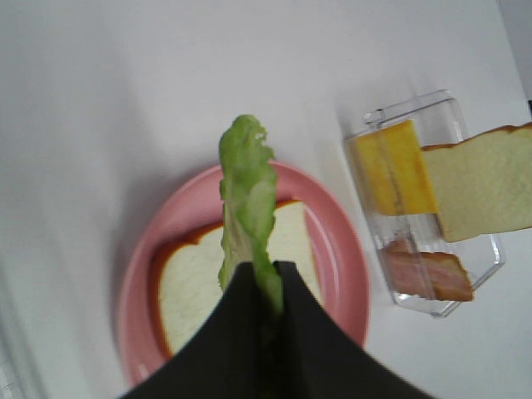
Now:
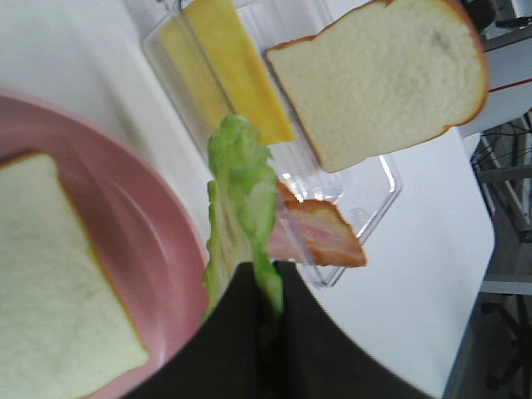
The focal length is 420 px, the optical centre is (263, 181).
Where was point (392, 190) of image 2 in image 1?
[497, 262]
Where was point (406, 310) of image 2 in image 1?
[497, 366]
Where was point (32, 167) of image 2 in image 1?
[296, 205]
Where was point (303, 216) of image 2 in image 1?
[432, 263]
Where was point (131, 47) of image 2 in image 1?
[337, 142]
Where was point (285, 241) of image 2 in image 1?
[414, 280]
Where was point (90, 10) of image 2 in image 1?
[320, 121]
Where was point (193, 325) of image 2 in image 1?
[355, 316]
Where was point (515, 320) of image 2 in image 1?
out of view
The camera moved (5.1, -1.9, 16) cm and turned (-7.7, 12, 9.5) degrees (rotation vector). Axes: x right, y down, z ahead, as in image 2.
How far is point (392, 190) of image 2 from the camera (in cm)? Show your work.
In image 1: (497, 262)
Lens distortion: small
Without the rotation = (497, 262) rotated by (7.7, -12, -9.5) degrees = (395, 171)
Disparity in y = 171 - 190 = -19 px
Pixels from centre = 171 - 181 = -10 px
Depth = (focal length × move down - pixels from centre × move ahead) / disparity = (420 × (-1.9) - (-10) × 16) / (-19) = (-798 - (-160)) / (-19) = -638 / (-19) = 33.6 cm
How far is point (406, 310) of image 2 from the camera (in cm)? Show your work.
In image 1: (497, 366)
Lens distortion: small
Without the rotation = (497, 366) rotated by (7.7, -12, -9.5) degrees = (405, 261)
Disparity in y = 261 - 310 = -49 px
Pixels from centre = 261 - 181 = 80 px
Depth = (focal length × move down - pixels from centre × move ahead) / disparity = (420 × (-1.9) - 80 × 16) / (-49) = (-798 - 1280) / (-49) = -2078 / (-49) = 42.4 cm
